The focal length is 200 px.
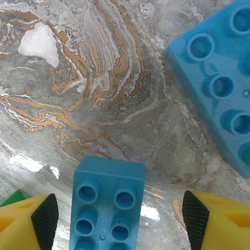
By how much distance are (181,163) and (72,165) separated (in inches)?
2.24

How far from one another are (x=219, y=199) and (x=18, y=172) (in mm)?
102

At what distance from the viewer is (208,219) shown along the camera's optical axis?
0.232 ft

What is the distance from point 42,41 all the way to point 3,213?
0.255 feet

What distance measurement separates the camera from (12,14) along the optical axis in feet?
0.32

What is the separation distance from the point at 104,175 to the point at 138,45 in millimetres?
61

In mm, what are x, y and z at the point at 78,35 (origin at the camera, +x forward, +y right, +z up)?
(96, -22, 43)

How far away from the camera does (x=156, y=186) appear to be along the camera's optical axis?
108 millimetres

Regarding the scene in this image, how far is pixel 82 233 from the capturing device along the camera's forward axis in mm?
89

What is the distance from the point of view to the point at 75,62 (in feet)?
0.32

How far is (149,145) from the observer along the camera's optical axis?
0.341 ft

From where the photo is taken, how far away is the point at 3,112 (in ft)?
0.35

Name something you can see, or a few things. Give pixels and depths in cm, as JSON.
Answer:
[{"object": "small blue brick", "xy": [106, 200], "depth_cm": 9.0}]

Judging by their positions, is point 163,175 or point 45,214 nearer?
point 45,214

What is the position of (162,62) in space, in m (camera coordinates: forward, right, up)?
(0.096, 0.018, 0.029)

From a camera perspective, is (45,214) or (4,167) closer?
(45,214)

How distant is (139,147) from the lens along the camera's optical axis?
0.10 meters
